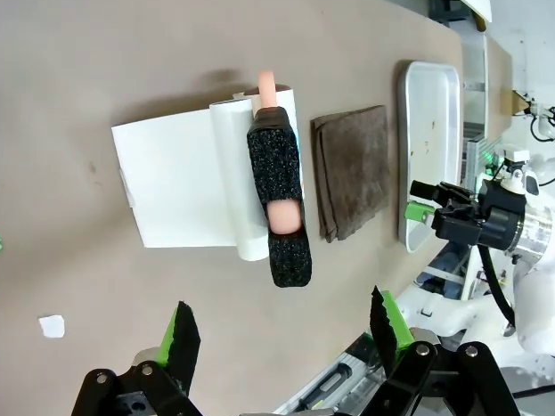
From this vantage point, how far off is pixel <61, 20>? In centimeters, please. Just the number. 16.6
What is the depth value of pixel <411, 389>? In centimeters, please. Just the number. 7.2
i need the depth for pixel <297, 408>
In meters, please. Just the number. 0.756
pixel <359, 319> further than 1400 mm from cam no
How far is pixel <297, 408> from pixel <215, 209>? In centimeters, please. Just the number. 76.4
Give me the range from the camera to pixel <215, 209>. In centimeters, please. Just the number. 22.6
